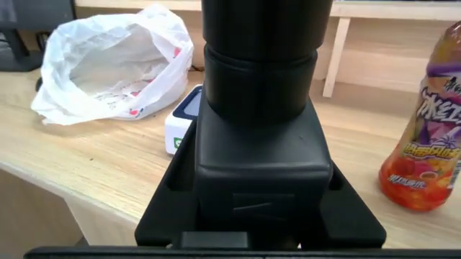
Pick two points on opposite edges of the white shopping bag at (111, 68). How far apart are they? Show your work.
Physical size ≈ 29.3 cm
Edge pixels: (43, 81), (191, 53)
Size in the image = √((191 − 43)² + (81 − 53)²) = 151 px
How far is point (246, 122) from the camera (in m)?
0.072
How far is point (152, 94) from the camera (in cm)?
43.7
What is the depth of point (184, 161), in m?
0.094
